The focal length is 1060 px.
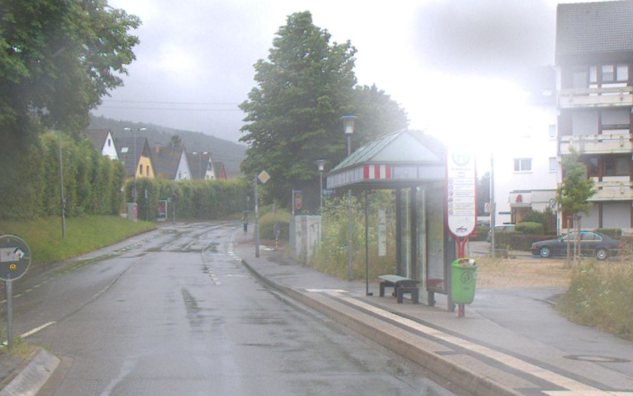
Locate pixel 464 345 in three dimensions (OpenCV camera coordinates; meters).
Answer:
(1.79, 1.70, 12.74)

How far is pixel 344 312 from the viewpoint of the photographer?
714 inches

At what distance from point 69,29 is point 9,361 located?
21.8m

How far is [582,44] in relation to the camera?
66653mm

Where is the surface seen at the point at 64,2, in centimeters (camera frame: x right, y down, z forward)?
(-755, -559, 3194)

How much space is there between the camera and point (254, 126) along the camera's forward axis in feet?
224

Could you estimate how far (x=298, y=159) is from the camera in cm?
6794

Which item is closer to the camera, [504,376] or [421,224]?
[504,376]

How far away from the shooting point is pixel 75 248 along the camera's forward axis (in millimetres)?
52106

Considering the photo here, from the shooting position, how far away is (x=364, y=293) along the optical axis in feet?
76.4

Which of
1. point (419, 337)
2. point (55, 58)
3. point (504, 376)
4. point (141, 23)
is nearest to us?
point (504, 376)

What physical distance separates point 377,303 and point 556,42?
50041 mm

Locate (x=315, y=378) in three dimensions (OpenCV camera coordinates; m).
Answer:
(-0.01, 1.83, 11.18)

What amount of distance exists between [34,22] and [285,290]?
1169cm

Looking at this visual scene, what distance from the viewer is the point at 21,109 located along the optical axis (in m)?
37.2

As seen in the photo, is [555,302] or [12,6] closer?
[555,302]

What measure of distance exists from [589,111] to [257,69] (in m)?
22.2

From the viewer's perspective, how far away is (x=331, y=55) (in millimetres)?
68833

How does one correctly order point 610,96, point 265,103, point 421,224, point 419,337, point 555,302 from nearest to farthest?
point 419,337 → point 555,302 → point 421,224 → point 610,96 → point 265,103

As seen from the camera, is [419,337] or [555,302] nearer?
[419,337]

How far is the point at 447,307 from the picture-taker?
19775mm

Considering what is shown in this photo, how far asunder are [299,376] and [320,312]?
25.4ft

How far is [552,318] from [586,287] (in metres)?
1.72
